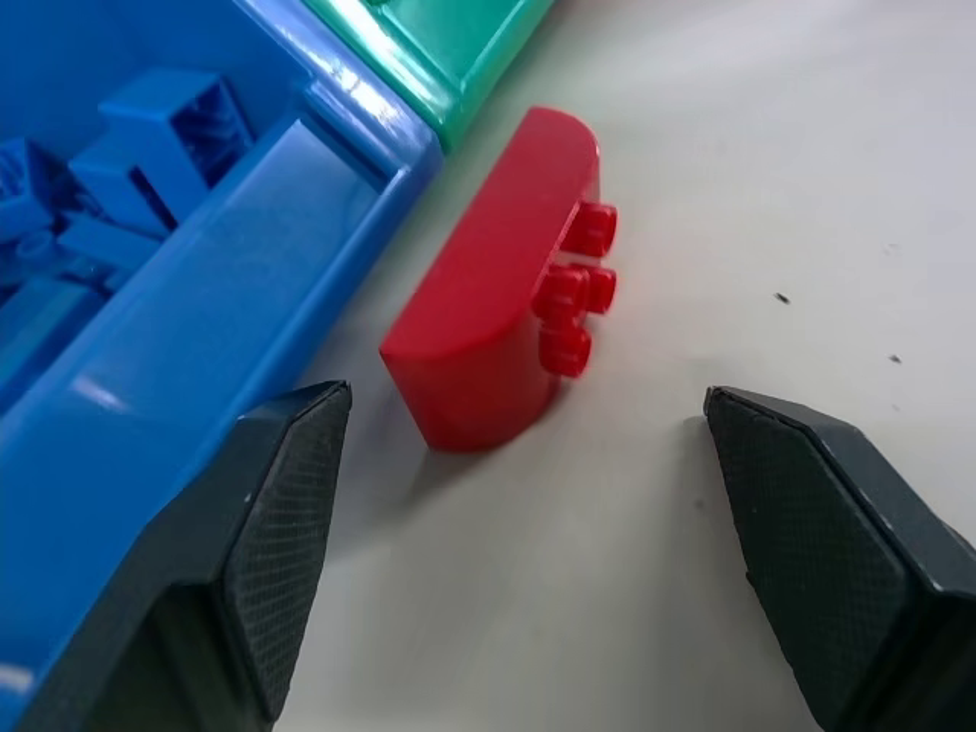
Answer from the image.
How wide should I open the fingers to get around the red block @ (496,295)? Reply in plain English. The red block @ (496,295) has a width of 2.8 centimetres.
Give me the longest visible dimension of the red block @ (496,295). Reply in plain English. Based on the photo, the length of the red block @ (496,295) is estimated at 5.9 centimetres.
